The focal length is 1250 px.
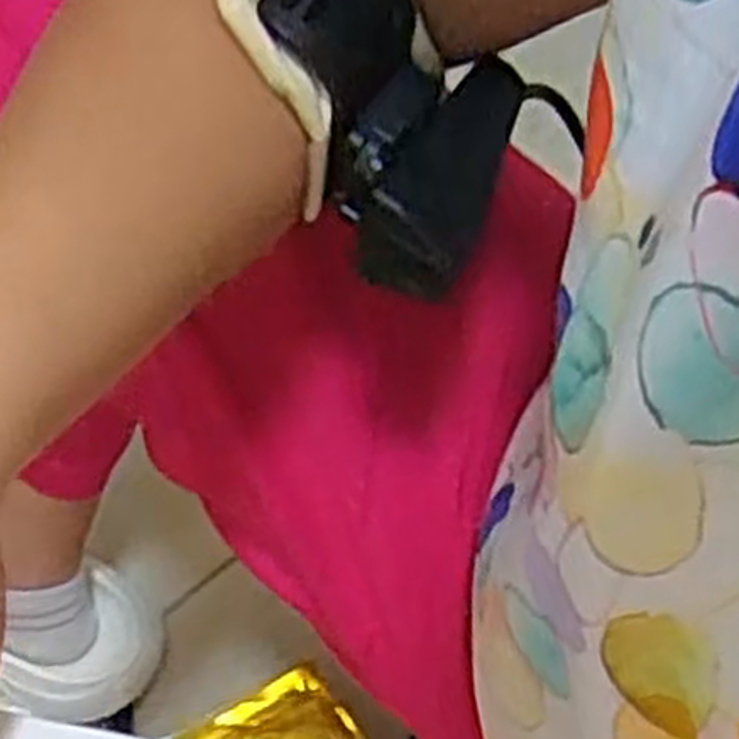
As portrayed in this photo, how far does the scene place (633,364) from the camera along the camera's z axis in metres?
0.268

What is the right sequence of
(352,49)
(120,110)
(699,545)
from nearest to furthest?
1. (699,545)
2. (120,110)
3. (352,49)

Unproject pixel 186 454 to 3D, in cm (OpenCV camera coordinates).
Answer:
(-7.4, 3.5, 50.4)

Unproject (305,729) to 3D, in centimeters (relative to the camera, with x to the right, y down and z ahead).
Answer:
(-3.7, 20.9, 70.3)

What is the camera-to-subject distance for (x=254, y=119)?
0.332 metres

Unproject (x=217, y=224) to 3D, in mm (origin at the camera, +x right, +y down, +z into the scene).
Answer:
(-40, -37, 334)

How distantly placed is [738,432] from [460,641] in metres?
0.233

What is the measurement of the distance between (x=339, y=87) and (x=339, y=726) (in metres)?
0.464

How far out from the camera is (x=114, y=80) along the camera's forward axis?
30.3 cm

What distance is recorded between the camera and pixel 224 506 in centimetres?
50.7

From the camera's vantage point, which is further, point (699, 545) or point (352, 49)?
point (352, 49)

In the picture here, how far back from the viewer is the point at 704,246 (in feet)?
0.844

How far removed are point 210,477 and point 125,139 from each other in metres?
0.223

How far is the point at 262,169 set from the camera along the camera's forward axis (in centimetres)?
33.9

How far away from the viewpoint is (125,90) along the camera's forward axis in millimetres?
303

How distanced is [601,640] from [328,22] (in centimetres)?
17.1

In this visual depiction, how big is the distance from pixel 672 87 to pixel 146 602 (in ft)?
1.922

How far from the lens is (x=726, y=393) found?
0.258 metres

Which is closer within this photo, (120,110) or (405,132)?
(120,110)

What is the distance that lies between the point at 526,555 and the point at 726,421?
0.244ft

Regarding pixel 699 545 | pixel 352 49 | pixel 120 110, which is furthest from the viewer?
pixel 352 49

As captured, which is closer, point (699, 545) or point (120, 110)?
point (699, 545)

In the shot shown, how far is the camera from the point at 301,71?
336 millimetres
